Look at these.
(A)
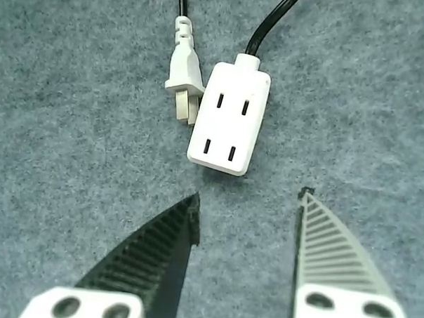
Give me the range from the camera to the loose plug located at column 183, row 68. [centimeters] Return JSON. {"result_cm": 14.8}
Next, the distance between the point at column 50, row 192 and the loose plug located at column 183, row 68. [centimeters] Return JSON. {"result_cm": 10.9}
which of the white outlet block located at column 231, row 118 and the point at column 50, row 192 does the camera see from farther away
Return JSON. {"result": "point at column 50, row 192"}
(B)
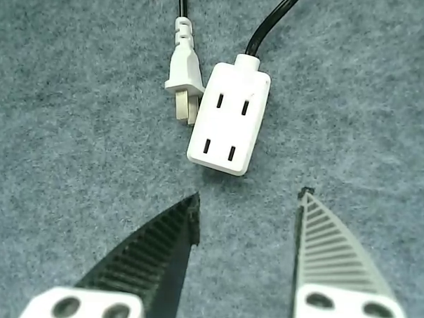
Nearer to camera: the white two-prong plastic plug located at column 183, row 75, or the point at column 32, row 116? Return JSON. {"result": "white two-prong plastic plug located at column 183, row 75"}
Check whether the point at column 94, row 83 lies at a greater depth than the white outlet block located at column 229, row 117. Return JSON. {"result": true}
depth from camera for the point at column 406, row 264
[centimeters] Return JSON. {"result_cm": 15.4}
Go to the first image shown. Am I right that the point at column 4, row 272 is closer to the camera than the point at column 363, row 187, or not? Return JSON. {"result": false}
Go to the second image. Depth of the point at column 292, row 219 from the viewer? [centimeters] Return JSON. {"result_cm": 16.2}
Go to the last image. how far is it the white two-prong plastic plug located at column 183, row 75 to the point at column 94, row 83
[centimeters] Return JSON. {"result_cm": 6.0}
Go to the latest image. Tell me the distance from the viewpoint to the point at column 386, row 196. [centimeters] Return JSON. {"result_cm": 15.4}
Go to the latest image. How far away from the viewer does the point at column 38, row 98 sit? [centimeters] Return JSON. {"result_cm": 18.3}
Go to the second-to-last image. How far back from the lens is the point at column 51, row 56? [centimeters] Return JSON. {"result_cm": 18.0}
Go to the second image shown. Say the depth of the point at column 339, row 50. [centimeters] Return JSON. {"result_cm": 15.3}
